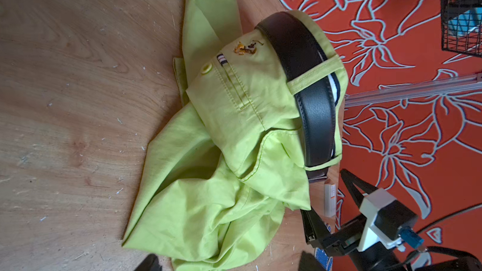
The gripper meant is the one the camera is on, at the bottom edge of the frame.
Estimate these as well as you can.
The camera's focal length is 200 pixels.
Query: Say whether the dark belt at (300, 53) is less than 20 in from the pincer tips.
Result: Yes.
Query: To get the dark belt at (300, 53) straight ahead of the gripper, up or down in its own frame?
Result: Up.
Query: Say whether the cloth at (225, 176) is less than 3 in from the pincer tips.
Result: No.
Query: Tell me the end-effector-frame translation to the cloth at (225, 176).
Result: 0.1 in left, 2.4 in down, 6.2 in forward.
